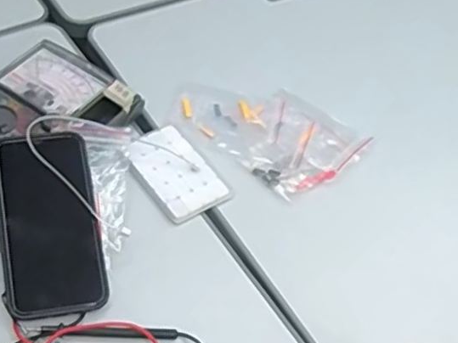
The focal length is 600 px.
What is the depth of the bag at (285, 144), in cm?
60.1
